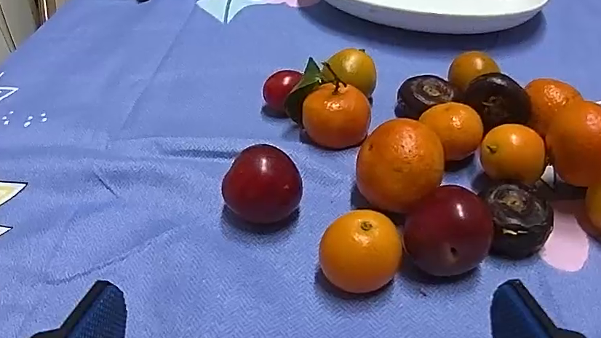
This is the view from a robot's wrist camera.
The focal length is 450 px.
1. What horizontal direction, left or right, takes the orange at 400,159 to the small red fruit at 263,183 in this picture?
left
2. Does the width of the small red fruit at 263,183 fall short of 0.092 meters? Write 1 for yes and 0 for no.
1
